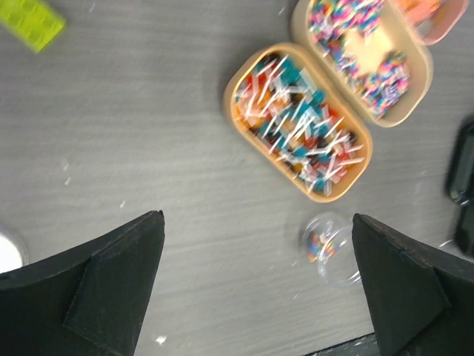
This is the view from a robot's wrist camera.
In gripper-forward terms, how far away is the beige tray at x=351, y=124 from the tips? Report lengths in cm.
~21.6 centimeters

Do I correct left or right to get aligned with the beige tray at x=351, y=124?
Right

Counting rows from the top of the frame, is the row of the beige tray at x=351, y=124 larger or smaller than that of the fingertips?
Smaller

